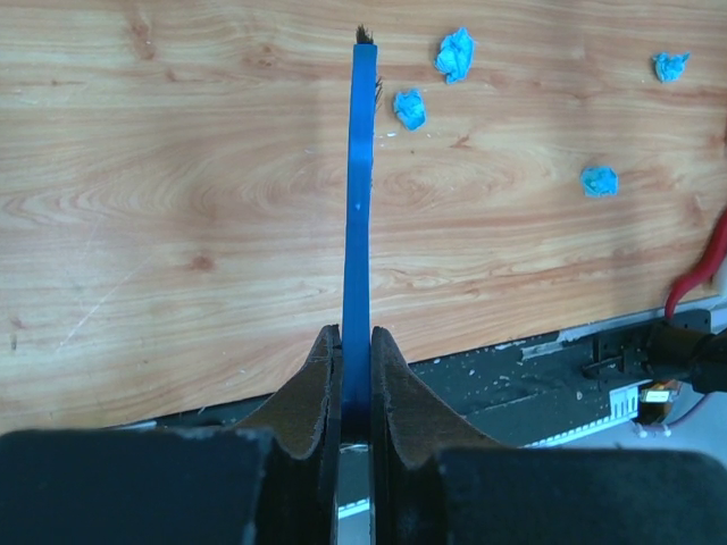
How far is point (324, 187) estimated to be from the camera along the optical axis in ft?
1.377

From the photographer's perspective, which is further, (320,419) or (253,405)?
(253,405)

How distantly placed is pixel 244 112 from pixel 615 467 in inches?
15.65

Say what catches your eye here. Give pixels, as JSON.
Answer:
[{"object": "blue hand brush", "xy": [360, 204]}]

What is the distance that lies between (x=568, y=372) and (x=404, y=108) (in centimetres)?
34.3

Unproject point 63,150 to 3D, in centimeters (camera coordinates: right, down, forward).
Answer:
(-21.0, -8.6, 34.1)

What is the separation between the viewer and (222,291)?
0.393m

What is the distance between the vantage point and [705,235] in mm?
629

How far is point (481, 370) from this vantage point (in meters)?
0.501

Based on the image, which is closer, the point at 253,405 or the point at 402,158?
the point at 253,405

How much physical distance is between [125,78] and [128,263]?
0.440 ft

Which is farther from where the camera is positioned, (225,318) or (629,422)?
(629,422)

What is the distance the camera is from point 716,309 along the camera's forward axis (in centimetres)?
64.9

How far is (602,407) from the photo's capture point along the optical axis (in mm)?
573

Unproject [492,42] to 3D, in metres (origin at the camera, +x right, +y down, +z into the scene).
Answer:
(0.125, -0.223, 0.475)

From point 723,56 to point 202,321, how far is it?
27.28 inches

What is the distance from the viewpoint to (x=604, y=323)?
569 mm

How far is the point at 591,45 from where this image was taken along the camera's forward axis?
20.65 inches
